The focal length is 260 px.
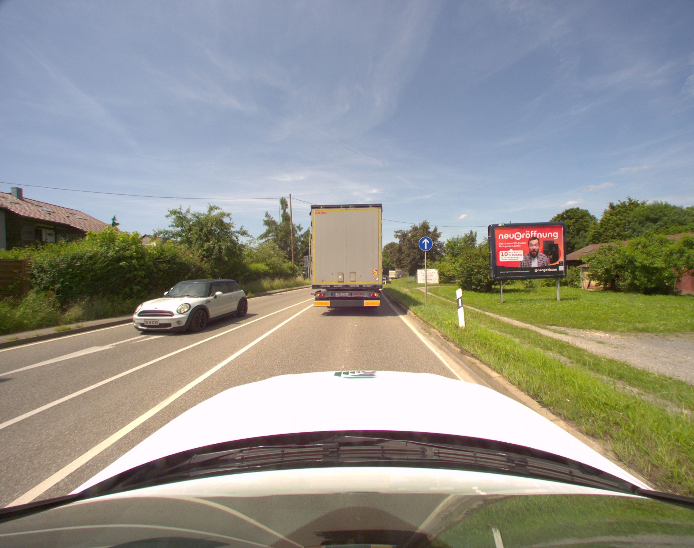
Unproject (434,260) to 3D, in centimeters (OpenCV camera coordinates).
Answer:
(1139, -162, 3566)

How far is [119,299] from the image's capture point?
33.7ft

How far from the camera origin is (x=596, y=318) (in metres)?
9.15

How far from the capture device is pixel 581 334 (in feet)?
25.0

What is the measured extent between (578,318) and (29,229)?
3865 centimetres

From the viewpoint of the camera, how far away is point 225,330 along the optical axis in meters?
7.12

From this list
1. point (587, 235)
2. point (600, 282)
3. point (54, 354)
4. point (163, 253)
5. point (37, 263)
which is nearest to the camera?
point (54, 354)

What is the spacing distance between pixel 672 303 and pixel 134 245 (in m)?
23.3

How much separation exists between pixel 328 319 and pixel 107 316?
7.87 metres

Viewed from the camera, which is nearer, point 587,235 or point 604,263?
point 604,263

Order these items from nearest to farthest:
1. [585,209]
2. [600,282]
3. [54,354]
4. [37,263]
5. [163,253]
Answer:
[54,354] → [37,263] → [163,253] → [600,282] → [585,209]

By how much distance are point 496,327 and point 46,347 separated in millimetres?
11635

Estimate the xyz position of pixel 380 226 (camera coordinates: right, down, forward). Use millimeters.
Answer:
(1004, -1595, 9129)

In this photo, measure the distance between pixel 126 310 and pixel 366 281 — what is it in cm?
923

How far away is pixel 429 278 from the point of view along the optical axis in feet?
105

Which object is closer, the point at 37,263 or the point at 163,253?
the point at 37,263

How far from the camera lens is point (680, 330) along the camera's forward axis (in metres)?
7.76

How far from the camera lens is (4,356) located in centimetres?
506

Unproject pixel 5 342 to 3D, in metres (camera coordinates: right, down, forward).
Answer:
(-7.73, 1.54, 5.80)

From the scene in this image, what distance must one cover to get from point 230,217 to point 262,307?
8.85m

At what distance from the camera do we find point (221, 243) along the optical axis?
17066 millimetres

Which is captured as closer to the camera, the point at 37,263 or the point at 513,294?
the point at 37,263

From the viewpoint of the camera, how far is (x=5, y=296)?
7.51 metres
